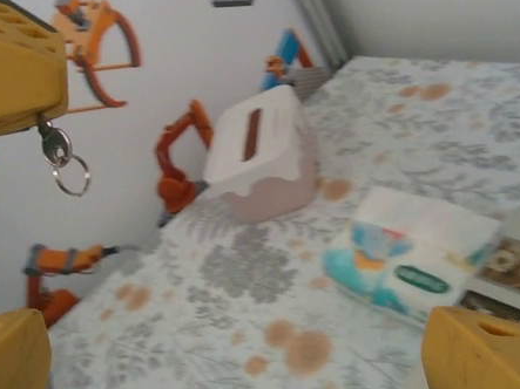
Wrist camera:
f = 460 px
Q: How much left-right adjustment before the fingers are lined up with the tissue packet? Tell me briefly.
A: About 14.2 centimeters to the right.
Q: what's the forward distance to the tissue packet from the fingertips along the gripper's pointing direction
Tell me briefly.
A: About 24.0 centimeters along the axis.
